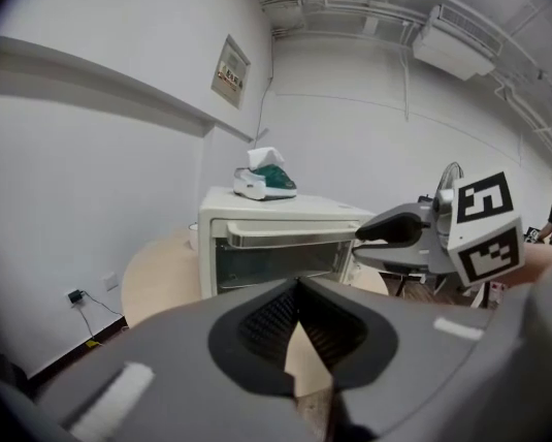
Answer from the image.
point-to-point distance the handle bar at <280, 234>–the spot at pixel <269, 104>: 6.5 ft
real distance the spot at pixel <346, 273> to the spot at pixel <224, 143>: 4.6 ft
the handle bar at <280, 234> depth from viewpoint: 0.8 ft
